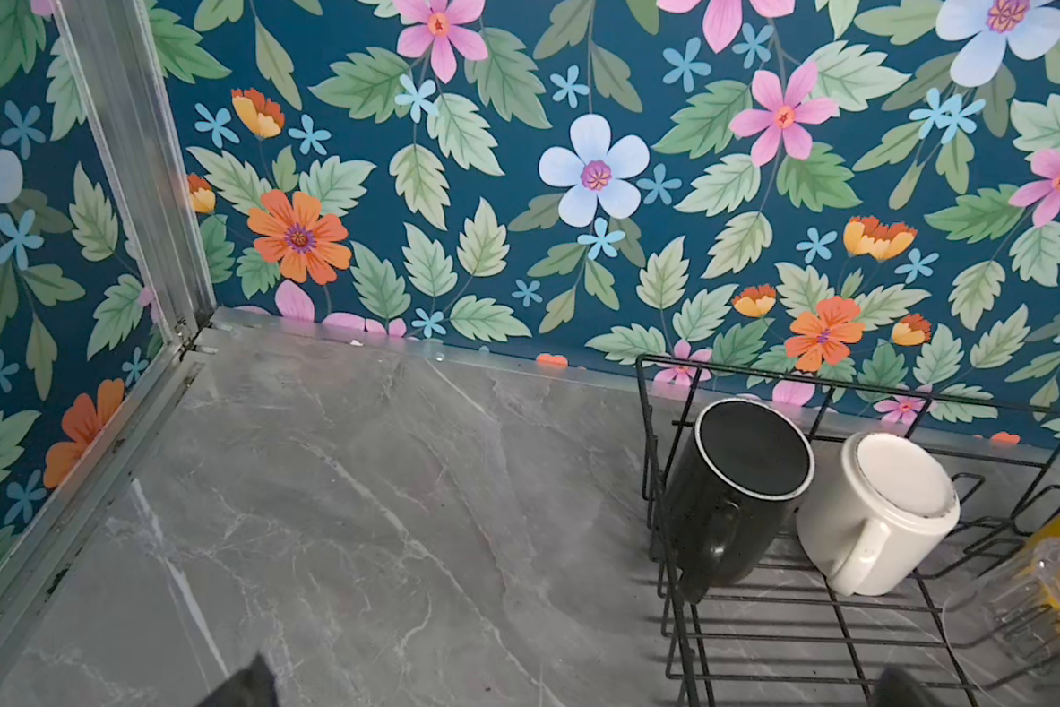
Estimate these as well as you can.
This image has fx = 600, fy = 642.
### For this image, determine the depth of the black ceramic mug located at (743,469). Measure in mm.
Close to 374mm.

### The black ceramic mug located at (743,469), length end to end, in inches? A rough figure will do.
About 5in.

